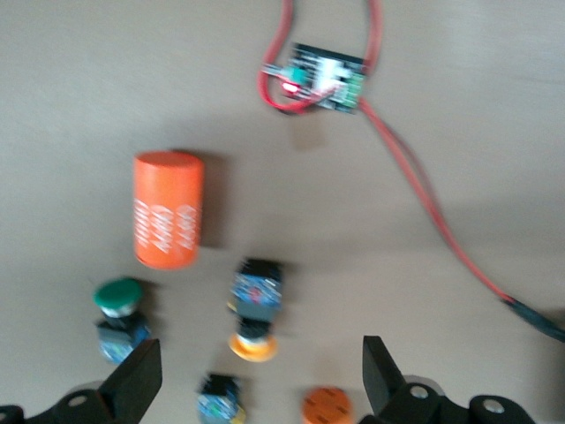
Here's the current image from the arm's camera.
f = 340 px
What's the range from the camera to the small circuit board at (322, 78)?
223 millimetres
How long is the orange cylinder at (168, 221), measured along its longest visible side?
88 millimetres
Would the orange cylinder at (168, 221) go between two walls 80 millimetres apart? (yes/no)
yes
Taking depth into account, what's the distance between the green-capped button at (120, 314) and the yellow-capped button at (254, 314)?
124 millimetres
